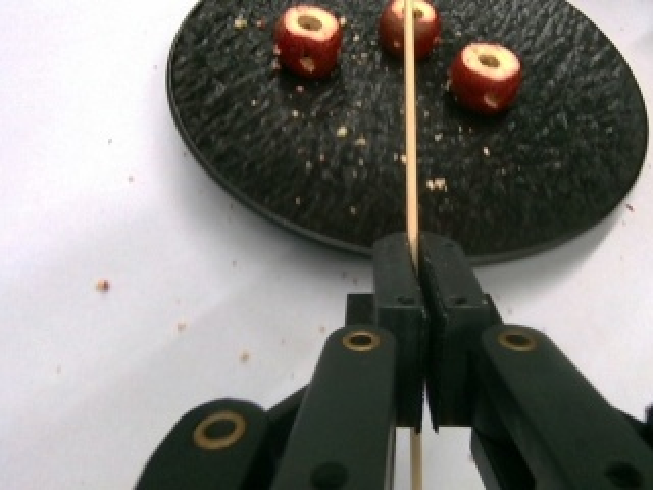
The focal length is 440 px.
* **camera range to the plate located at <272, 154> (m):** 0.173
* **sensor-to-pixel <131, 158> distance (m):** 0.191
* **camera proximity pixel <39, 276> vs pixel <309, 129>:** pixel <39, 276>
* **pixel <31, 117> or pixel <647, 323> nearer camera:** pixel <647, 323>
